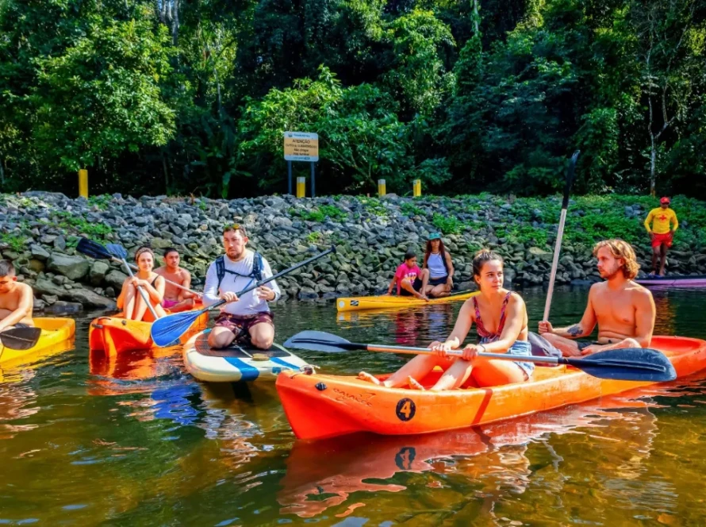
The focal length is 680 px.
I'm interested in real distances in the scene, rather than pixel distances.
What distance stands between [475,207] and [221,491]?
14.6 m

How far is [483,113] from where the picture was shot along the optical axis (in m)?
21.2

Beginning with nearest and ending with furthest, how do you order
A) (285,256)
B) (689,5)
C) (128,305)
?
(128,305), (285,256), (689,5)

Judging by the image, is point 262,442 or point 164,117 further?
point 164,117

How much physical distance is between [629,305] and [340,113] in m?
17.1

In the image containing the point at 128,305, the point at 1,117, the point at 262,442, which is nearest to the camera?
the point at 262,442

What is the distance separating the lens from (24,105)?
21781mm

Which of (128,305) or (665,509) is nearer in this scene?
(665,509)

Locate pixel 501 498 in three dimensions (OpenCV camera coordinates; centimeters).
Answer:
(71, 112, 327)

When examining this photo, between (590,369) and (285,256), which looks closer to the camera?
(590,369)

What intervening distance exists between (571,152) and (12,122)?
1814 cm

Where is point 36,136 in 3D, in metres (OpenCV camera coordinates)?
(-9.52, -3.82, 20.58)

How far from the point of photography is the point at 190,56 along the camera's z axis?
2714 centimetres

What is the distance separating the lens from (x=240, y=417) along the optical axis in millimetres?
4812

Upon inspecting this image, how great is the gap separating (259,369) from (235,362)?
24 cm

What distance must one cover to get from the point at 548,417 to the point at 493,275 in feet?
3.47

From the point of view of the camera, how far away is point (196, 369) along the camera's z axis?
214 inches

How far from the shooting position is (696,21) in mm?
18984

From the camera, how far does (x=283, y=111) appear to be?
20.6m

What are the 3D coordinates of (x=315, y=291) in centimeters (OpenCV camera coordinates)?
(-70, 52, 1266)

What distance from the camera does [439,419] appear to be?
418 centimetres

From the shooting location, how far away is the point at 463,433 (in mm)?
4285

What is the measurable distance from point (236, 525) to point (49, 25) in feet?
73.3
